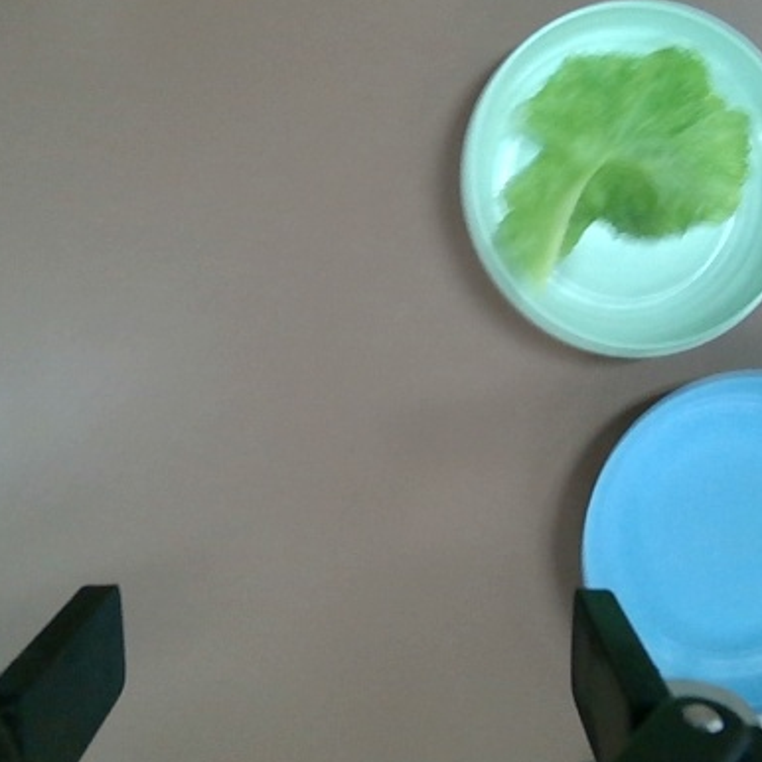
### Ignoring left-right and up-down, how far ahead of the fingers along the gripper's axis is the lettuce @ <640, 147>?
Approximately 11.0 in.

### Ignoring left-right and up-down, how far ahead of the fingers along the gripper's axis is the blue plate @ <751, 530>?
Approximately 11.2 in.

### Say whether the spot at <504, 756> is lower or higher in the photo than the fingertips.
The spot at <504, 756> is lower in the photo.

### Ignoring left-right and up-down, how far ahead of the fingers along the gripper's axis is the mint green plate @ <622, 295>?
Approximately 11.2 in.

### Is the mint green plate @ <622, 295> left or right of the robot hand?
Right, that's it.

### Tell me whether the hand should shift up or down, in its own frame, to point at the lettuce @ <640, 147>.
It's up.

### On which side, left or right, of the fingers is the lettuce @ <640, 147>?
It's right for the lettuce @ <640, 147>.

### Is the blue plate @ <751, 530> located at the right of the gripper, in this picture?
Yes.

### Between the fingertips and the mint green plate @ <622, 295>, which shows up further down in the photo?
The fingertips are further down in the photo.

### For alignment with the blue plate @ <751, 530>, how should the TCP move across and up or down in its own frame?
Shift 8.7 in right and 2.9 in down.

